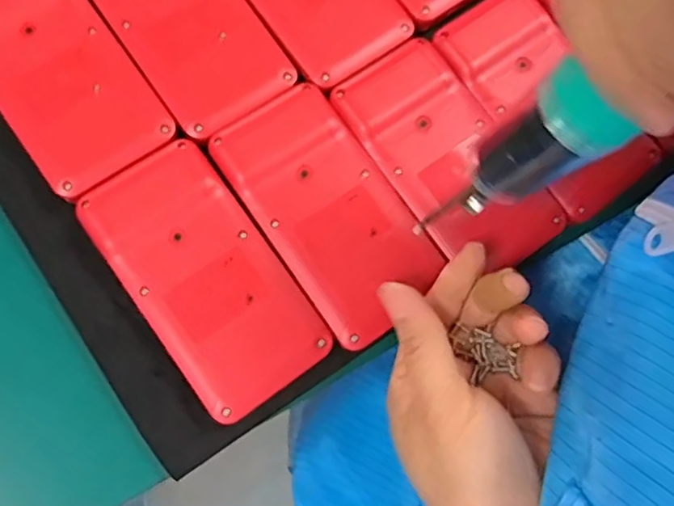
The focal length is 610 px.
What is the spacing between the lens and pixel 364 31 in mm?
307

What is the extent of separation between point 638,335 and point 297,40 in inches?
7.99

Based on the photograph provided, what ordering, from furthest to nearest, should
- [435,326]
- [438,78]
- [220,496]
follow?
[220,496] → [438,78] → [435,326]

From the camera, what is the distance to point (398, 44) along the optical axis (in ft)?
1.001

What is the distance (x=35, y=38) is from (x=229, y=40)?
3.52 inches

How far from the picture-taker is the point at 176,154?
0.924ft

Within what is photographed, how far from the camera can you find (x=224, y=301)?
26.9 cm

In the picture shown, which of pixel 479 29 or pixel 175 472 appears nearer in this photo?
pixel 175 472

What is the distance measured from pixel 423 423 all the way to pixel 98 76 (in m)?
0.213

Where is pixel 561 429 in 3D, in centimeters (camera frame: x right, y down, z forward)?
(8.4, 6.6, 22.9)

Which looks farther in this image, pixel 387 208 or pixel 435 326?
pixel 387 208

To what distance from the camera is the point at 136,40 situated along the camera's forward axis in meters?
0.293

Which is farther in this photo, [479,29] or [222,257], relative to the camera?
[479,29]

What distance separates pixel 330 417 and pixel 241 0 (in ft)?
0.790

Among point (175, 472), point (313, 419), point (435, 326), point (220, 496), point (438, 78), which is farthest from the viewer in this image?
point (220, 496)

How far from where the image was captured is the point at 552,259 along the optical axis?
0.340 m

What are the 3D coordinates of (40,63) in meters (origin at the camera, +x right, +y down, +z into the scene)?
(-0.138, -0.088, 0.284)

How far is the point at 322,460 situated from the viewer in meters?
0.370

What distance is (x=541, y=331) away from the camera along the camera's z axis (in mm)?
237

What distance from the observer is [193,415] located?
0.277 metres

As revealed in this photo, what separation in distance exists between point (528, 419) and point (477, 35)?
18.6 centimetres

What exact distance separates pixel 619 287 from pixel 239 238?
15.7 cm

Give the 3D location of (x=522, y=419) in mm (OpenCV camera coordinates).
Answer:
(77, 69, 255)
